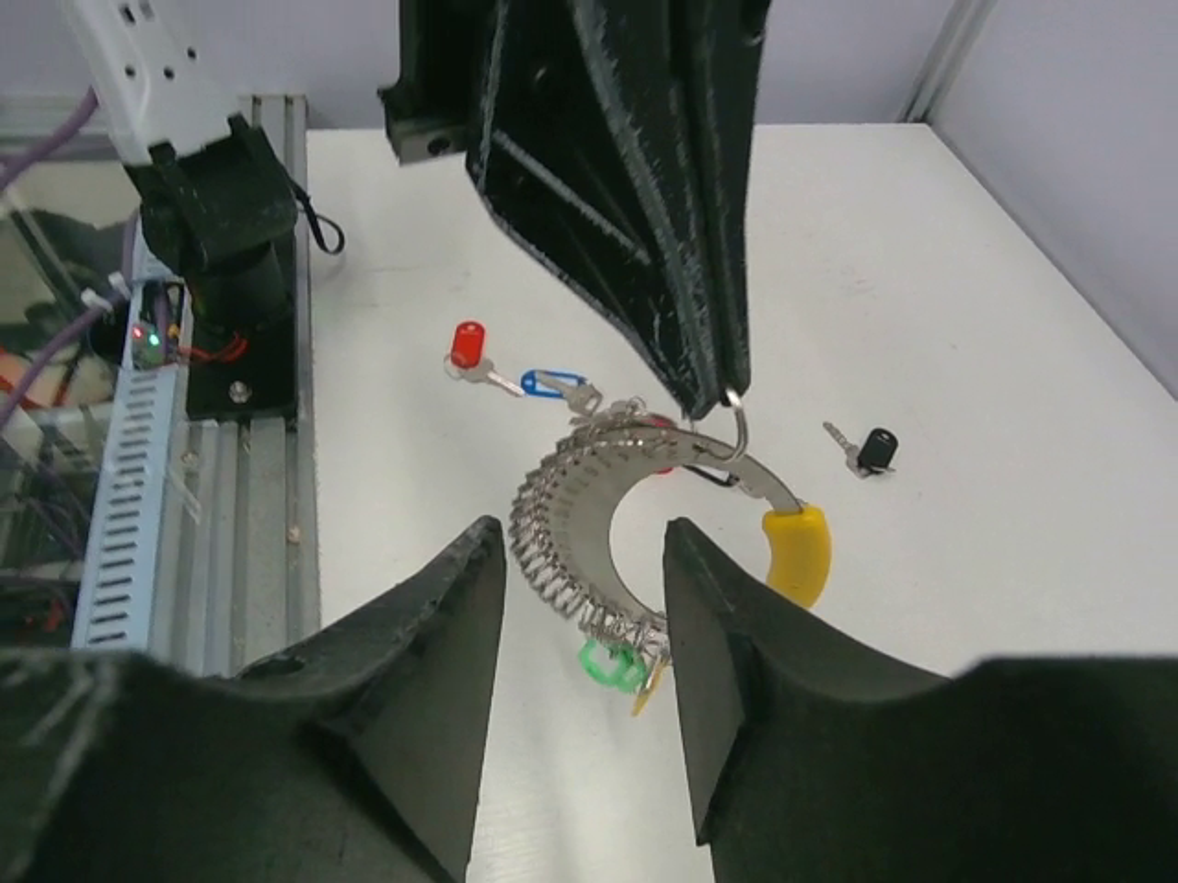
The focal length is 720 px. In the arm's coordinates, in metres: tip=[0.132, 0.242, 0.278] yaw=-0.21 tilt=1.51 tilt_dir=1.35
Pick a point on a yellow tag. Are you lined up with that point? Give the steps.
Yellow tag: at (796, 554)
Where the gripper would land, going straight down: (523, 789)
Offset right in the image ≈ 0.065 m
Offset up in the image ≈ 0.021 m
Image right, in the arm's axes = (cos(yaw), sin(yaw)) = (cos(-0.21), sin(-0.21)) = (0.978, -0.208)
Image up, in the arm's axes = (-sin(yaw), cos(yaw)) = (0.208, 0.978)
Move = offset right × image right + offset up × image up = 0.065 × (0.978, -0.208) + 0.021 × (0.208, 0.978) = (0.068, 0.007) m
Goal = tip + move = (0.132, 0.242) + (0.068, 0.007) = (0.200, 0.249) m
Distance to move = √(0.068² + 0.007²) = 0.068 m
Lined up (within 0.02 m)? 0.068 ≥ 0.02, so no
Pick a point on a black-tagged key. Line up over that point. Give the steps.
Black-tagged key: at (875, 447)
Where the gripper would land, going straight down: (523, 789)
Offset right in the image ≈ 0.245 m
Offset up in the image ≈ 0.237 m
Image right, in the arm's axes = (cos(yaw), sin(yaw)) = (cos(-0.21), sin(-0.21)) = (0.978, -0.208)
Image up, in the arm's axes = (-sin(yaw), cos(yaw)) = (0.208, 0.978)
Move = offset right × image right + offset up × image up = 0.245 × (0.978, -0.208) + 0.237 × (0.208, 0.978) = (0.289, 0.181) m
Goal = tip + move = (0.132, 0.242) + (0.289, 0.181) = (0.421, 0.423) m
Distance to move = √(0.289² + 0.181²) = 0.341 m
Lined up to begin with (within 0.02 m)? 0.341 ≥ 0.02, so no
